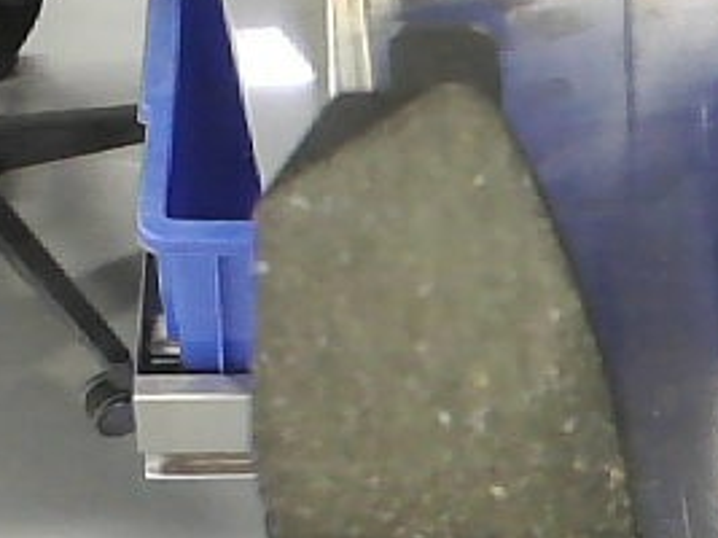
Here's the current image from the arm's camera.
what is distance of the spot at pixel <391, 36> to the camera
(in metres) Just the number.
0.516
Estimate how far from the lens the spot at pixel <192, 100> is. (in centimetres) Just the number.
88.7
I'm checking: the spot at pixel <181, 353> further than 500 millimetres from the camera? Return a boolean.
True
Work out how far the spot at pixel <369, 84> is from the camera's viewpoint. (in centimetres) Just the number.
50.5
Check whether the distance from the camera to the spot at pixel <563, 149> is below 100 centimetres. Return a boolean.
True
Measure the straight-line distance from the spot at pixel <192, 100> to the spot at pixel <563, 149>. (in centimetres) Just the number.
46.9
